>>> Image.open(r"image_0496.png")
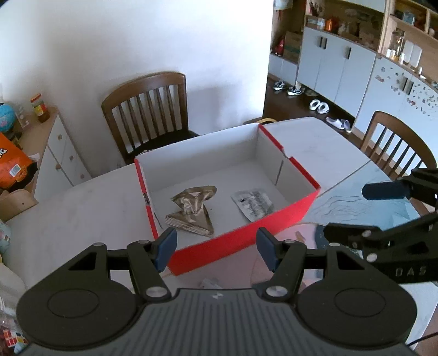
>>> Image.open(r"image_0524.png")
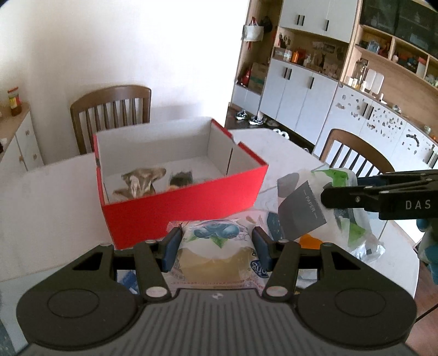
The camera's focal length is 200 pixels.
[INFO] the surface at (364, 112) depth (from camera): 1.553 m
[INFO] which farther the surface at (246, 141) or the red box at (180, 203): the surface at (246, 141)
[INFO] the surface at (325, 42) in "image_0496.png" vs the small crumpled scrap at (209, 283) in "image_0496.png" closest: the small crumpled scrap at (209, 283) in "image_0496.png"
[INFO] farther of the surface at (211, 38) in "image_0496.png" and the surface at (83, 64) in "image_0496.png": the surface at (211, 38) in "image_0496.png"
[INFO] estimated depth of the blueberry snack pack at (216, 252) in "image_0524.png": 0.121 m
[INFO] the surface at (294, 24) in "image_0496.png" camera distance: 2.052 m
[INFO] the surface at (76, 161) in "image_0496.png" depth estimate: 0.914 m
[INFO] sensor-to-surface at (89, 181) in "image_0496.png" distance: 0.472 m
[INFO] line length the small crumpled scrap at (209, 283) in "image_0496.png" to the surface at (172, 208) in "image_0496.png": 0.179 m
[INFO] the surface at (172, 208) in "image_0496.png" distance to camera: 0.423 m
